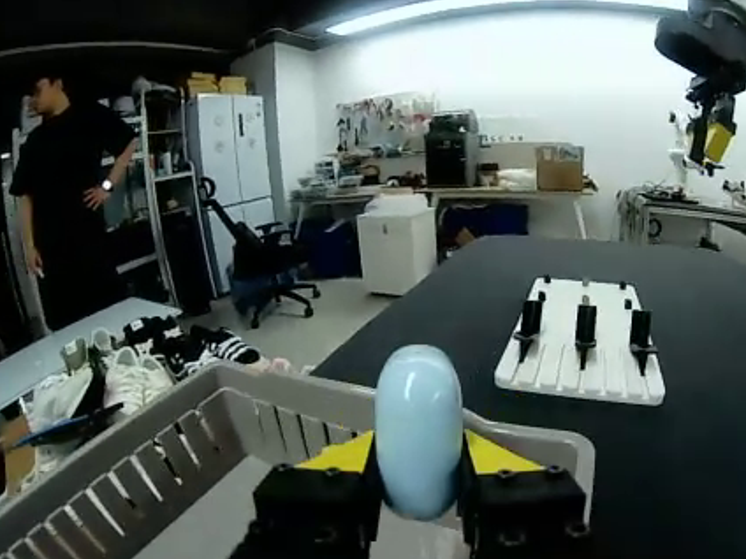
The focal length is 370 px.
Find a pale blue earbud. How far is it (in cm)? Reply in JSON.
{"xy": [437, 424], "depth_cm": 8.8}
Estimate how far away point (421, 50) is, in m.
3.123
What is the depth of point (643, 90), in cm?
245.3
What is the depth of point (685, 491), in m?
0.175
